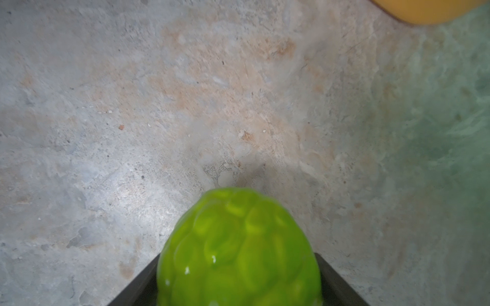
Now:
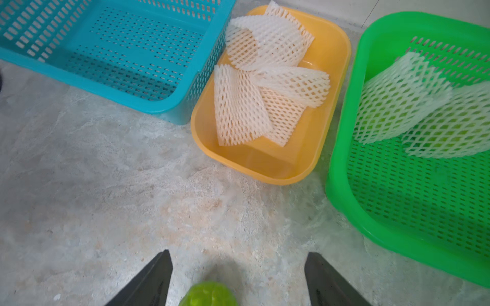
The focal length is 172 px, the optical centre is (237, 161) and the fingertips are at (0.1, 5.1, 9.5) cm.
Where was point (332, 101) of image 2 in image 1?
out of view
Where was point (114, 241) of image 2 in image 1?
[61, 80]
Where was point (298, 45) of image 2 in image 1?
out of view
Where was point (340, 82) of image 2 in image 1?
out of view
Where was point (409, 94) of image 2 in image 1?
out of view
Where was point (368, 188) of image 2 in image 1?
out of view
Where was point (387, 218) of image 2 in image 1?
out of view
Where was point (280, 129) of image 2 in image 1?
out of view
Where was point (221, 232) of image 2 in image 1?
[284, 107]
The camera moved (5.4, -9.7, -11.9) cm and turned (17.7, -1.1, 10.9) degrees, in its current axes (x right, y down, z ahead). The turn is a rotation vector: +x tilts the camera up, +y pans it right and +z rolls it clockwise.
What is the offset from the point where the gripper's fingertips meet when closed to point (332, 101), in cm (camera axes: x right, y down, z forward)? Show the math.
Match in image 1: out of view, so can't triangulate
Depth ~ 22.0 cm
Right of the camera ~ 12.2 cm
Down from the camera ~ -7.3 cm
Offset = (right, down, depth) - fingertips = (12.2, -7.3, 22.0) - (0.1, 5.1, 9.5) = (12.1, -12.4, 12.5) cm
If I closed now, would that point be between the fingertips? no
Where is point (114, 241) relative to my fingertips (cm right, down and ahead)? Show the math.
Match in image 1: (61, 80)
Lens distortion: small, but non-square pixels can throw off triangulation
Depth ~ 24.5 cm
Right of the camera ~ -17.6 cm
Down from the camera ~ 10.6 cm
Offset = (right, down, depth) - fingertips = (-17.6, 10.6, 24.5) - (0.1, 5.1, 9.5) = (-17.7, 5.5, 15.0) cm
If I closed now, would that point be between the fingertips? no
